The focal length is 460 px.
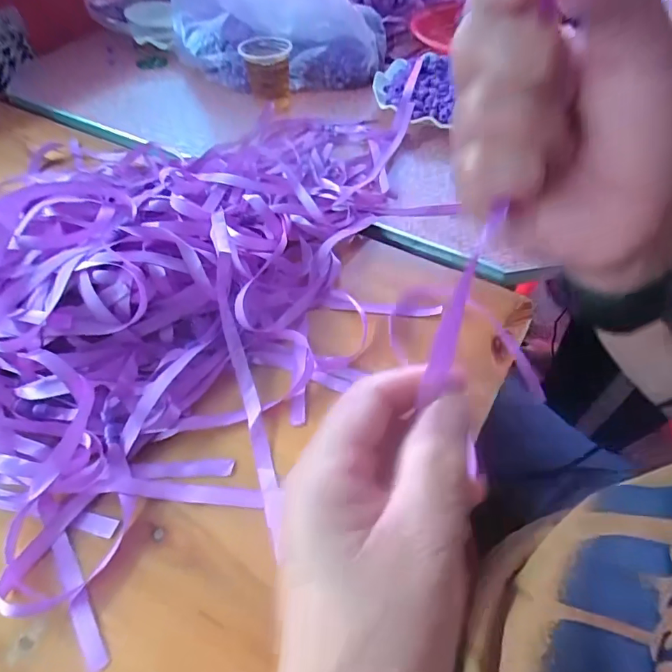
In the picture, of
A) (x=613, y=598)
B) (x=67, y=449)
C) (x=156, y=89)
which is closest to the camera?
(x=613, y=598)

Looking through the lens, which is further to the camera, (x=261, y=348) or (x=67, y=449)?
(x=261, y=348)

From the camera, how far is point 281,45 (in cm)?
57.3

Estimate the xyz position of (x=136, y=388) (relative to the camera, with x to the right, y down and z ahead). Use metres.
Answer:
(-0.131, 0.035, 0.300)

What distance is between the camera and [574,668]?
8.11 inches

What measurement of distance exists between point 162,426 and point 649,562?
0.923 feet

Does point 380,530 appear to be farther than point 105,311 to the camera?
No

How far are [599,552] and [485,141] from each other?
223 millimetres

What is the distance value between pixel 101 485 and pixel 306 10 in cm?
59.0

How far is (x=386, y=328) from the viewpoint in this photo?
356 mm

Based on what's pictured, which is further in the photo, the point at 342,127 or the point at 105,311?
the point at 342,127

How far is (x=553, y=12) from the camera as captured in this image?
141 millimetres

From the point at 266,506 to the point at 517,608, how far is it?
6.11 inches

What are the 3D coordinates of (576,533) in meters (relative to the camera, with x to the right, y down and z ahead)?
(0.141, 0.116, 0.267)

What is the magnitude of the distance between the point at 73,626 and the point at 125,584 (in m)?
0.03

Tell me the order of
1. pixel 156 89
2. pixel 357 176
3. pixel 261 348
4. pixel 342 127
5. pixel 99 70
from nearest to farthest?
pixel 261 348 < pixel 357 176 < pixel 342 127 < pixel 156 89 < pixel 99 70

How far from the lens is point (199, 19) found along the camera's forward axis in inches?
24.97

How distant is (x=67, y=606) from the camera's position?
240 millimetres

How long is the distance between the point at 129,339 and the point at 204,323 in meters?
0.05

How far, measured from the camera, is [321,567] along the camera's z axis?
0.13m

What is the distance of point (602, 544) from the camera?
0.819 feet

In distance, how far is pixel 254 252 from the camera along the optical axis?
36.6cm

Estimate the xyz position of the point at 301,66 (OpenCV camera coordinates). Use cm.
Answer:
(-4.6, -36.0, 60.8)
